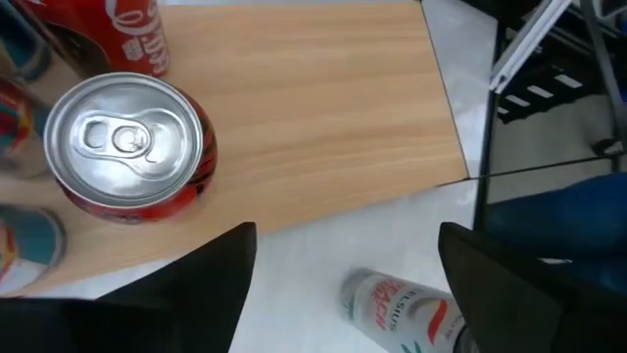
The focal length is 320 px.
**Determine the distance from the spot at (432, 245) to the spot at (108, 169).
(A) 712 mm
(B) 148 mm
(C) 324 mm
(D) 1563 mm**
(C)

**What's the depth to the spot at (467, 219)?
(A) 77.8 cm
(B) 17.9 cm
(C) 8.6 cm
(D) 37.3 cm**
(D)

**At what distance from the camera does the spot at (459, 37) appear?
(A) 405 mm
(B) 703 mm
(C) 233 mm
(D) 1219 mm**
(A)

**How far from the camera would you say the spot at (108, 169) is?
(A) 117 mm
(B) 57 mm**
(A)

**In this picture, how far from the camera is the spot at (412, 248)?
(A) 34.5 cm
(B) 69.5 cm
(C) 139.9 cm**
(A)

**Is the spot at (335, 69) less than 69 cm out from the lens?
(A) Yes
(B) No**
(A)

